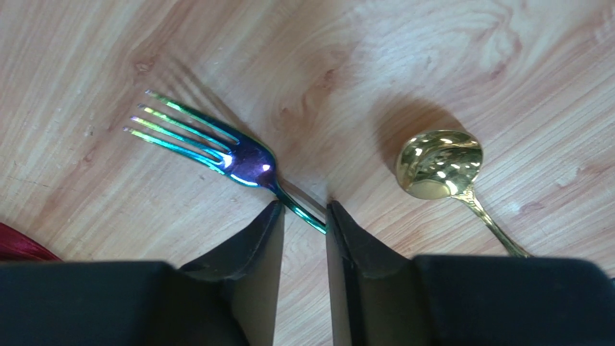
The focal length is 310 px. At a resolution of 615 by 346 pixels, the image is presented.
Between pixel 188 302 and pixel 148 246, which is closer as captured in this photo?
pixel 188 302

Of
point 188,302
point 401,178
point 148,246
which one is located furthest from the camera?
point 148,246

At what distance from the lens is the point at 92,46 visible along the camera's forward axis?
11.2 centimetres

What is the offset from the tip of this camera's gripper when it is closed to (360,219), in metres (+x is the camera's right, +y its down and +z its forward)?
(0.029, 0.007, 0.005)

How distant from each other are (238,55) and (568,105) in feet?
0.430

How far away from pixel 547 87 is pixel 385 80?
0.207 ft

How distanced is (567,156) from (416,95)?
7.6 centimetres

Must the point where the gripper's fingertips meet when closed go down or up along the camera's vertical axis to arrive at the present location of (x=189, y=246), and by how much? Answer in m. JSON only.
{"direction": "down", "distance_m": 0.023}

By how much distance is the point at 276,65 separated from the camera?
4.55 inches

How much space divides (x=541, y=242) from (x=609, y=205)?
0.033 m

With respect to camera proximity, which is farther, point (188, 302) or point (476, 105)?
point (476, 105)

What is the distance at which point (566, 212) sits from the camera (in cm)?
15.1

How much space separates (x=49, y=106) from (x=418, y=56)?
14.7 centimetres

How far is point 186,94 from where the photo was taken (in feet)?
0.400

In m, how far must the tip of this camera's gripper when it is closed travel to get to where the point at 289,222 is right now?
0.012

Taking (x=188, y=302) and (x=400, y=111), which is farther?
(x=400, y=111)

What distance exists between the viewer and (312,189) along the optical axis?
0.145m

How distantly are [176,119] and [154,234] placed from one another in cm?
6.9

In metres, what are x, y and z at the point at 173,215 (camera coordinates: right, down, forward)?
(-0.065, 0.022, 0.155)

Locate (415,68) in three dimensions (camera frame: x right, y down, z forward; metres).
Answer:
(0.042, -0.039, 0.116)

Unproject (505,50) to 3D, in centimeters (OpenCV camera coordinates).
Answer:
(7.4, -4.4, 11.2)

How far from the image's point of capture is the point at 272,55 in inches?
4.49

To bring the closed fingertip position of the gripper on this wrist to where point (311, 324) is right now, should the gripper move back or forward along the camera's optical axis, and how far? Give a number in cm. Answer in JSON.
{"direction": "forward", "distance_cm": 5.4}

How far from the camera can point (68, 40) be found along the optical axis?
0.111 meters

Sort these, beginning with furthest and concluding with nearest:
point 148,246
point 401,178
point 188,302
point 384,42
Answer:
1. point 148,246
2. point 401,178
3. point 384,42
4. point 188,302

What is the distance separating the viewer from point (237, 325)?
6.0 centimetres

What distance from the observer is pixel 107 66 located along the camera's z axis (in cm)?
11.6
